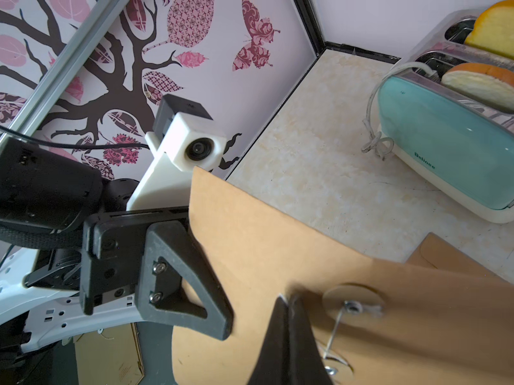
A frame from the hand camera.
Operator: Robot, how far are your fingertips from the bag at column 269, row 239? I need it in m.
Robot: Roughly 0.029 meters.
